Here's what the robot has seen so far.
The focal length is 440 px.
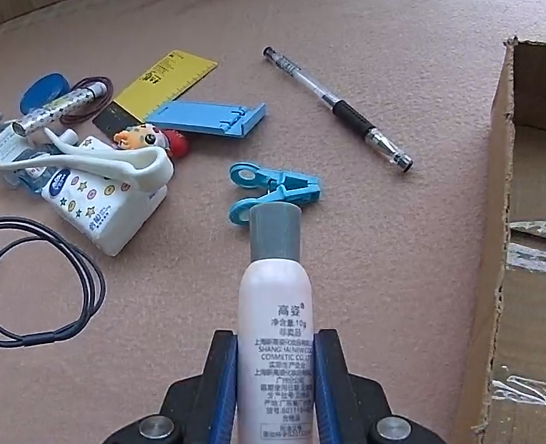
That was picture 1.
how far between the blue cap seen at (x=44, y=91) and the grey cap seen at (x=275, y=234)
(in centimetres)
33.3 centimetres.
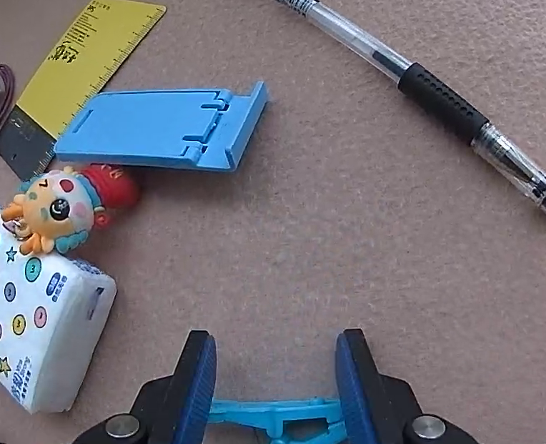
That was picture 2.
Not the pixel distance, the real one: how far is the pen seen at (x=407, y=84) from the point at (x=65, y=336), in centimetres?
13.4 centimetres.
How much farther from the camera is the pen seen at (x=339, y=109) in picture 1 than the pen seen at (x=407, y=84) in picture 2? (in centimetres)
13.7 centimetres.
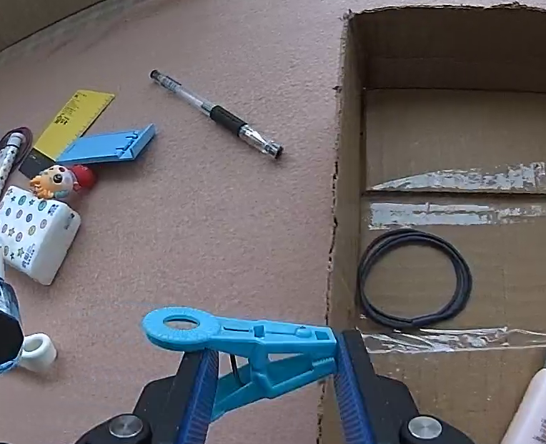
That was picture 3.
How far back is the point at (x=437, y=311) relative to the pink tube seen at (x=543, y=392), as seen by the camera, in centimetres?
4.9 centimetres.
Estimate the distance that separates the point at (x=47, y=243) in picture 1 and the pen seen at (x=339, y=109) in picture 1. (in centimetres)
21.3 centimetres.
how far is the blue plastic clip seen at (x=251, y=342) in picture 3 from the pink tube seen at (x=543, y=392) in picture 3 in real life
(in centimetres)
14.0 centimetres.
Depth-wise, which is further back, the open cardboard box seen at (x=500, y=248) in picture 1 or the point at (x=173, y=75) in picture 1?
The point at (x=173, y=75) in picture 1.
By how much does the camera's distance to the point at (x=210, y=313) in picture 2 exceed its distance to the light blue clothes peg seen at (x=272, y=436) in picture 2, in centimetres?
2.8 centimetres.
